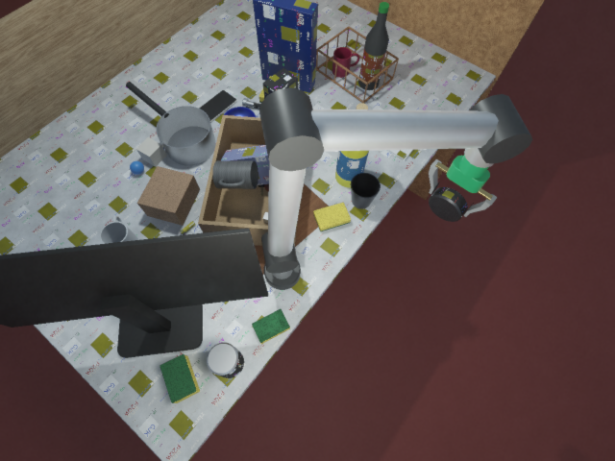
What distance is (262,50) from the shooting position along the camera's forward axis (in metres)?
1.287

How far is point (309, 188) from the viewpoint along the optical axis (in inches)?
47.60

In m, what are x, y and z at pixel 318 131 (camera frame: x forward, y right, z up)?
(0.518, 0.015, 0.137)

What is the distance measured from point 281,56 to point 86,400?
1769 mm

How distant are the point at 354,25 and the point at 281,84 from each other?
60.7 cm

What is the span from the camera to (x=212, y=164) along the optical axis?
3.607ft

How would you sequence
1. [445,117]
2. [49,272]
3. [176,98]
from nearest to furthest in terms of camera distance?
[445,117], [49,272], [176,98]

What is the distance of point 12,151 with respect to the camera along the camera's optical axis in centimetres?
125.7

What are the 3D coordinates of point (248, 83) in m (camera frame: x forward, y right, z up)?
(1.401, -0.220, 0.548)

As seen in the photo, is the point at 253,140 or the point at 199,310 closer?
the point at 199,310

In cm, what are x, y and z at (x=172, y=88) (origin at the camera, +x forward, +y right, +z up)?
(138.4, -49.6, 52.0)

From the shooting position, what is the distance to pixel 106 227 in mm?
1054

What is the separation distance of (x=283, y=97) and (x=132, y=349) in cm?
80.0

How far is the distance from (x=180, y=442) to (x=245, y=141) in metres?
0.893

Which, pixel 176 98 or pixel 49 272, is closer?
pixel 49 272

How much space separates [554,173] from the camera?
7.772 ft

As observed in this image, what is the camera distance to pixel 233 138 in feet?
4.147

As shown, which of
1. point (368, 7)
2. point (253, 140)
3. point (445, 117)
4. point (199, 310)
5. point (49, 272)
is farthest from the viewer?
point (368, 7)

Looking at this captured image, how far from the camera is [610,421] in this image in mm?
1776

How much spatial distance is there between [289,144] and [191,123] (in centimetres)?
91.3

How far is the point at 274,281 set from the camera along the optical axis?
1039mm

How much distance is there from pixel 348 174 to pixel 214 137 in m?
0.472

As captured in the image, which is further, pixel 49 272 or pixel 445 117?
pixel 49 272
